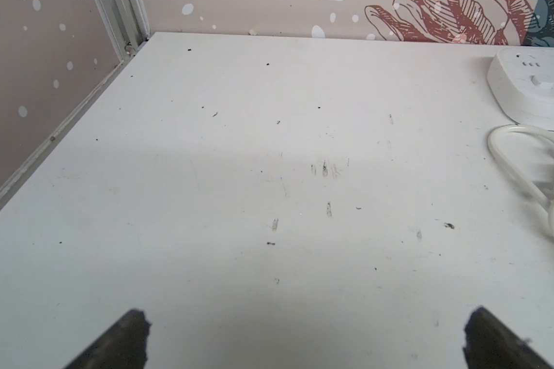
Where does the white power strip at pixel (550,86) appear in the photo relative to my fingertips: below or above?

In the photo, the white power strip at pixel (550,86) is above the fingertips.

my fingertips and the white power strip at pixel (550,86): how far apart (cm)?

30.9 centimetres from the fingertips.

